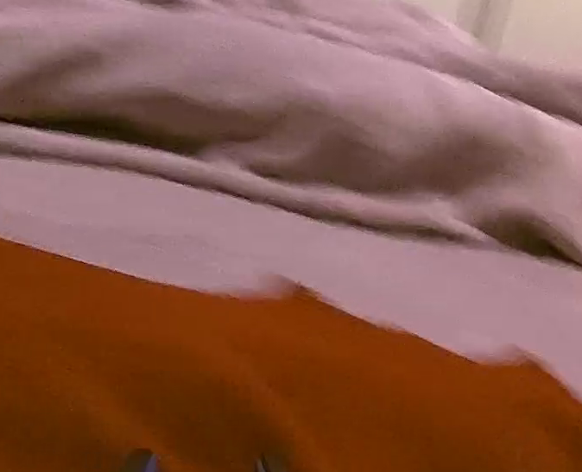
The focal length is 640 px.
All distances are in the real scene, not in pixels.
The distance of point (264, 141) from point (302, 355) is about 24 centimeters.
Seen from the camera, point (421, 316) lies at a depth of 32 centimeters.
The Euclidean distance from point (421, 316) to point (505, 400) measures 10 centimeters.
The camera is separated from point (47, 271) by 25 centimeters.
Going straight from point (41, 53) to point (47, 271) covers 25 centimeters.
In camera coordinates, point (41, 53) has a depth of 44 centimeters.
